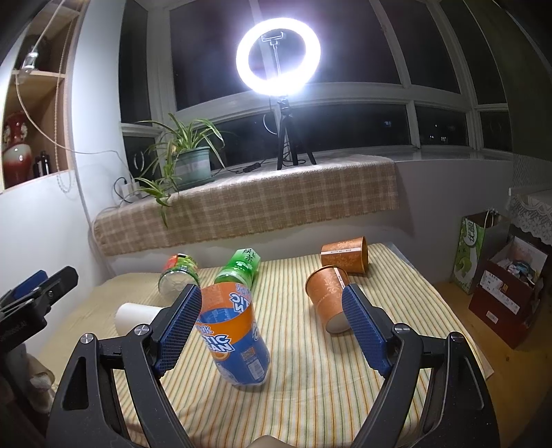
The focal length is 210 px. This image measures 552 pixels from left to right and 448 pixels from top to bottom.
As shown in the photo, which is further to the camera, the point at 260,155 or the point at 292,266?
the point at 260,155

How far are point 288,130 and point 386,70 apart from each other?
42.91 inches

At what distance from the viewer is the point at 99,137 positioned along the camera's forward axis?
540 mm

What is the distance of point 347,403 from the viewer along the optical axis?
15.3cm

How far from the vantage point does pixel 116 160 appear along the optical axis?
2.118ft

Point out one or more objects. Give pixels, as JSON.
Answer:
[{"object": "bag", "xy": [500, 275]}]

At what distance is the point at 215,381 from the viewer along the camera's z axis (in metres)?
0.204

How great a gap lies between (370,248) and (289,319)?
0.255 m

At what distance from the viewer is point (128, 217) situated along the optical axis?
0.491 metres

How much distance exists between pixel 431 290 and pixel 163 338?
1.194ft

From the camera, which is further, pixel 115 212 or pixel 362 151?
pixel 362 151

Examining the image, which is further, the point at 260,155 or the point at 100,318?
the point at 260,155

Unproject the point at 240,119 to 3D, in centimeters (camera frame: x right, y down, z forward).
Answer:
(-17.6, -62.0, 107.7)

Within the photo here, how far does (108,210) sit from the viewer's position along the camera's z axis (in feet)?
1.864

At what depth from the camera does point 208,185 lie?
0.505 m

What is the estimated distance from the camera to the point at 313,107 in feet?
3.425

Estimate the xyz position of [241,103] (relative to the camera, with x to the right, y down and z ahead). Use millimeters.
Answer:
(-169, -692, 1011)

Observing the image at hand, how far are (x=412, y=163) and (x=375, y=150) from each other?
0.782 meters
